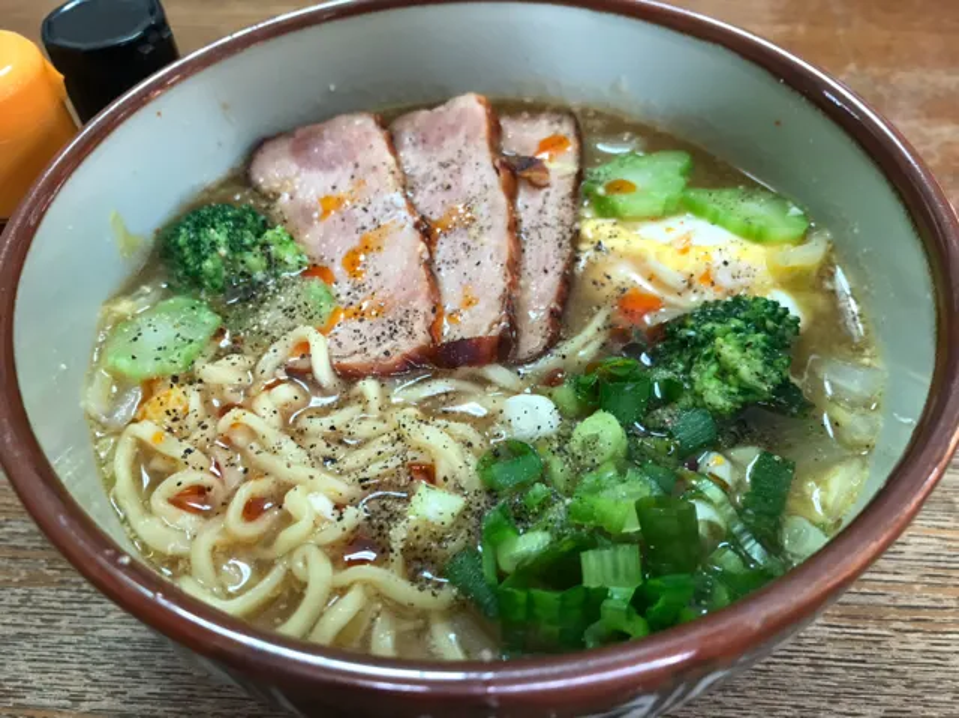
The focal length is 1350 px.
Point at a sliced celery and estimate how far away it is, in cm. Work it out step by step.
Location: (749, 213)
Edge pixels: (682, 197), (808, 228)
Size in the image = sqrt((808 - 682)^2 + (228 - 197)^2) = 130 px
Actual size: about 2.7 cm
Distance = focal length * actual size / size in the image = 1350 * 2.7 / 130 = 28.0 cm
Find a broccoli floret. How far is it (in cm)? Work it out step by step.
Location: (730, 353)
Edge pixels: (655, 363), (793, 342)
Size in the image = sqrt((793 - 655)^2 + (363 - 342)^2) = 140 px
Actual size: about 2.6 cm
Distance = focal length * actual size / size in the image = 1350 * 2.6 / 140 = 25.1 cm
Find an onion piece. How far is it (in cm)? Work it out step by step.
Location: (844, 382)
Edge pixels: (806, 372), (881, 391)
Size in the image = sqrt((881 - 806)^2 + (391 - 372)^2) = 77 px
Actual size: about 1.5 cm
Distance = focal length * actual size / size in the image = 1350 * 1.5 / 77 = 26.3 cm
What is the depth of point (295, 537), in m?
0.237
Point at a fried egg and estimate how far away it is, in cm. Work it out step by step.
Location: (682, 263)
Edge pixels: (580, 248), (820, 260)
Size in the image = sqrt((820 - 580)^2 + (260 - 248)^2) = 240 px
Actual size: about 4.9 cm
Distance = focal length * actual size / size in the image = 1350 * 4.9 / 240 = 27.6 cm
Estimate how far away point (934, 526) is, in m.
0.250
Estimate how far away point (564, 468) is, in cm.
24.1
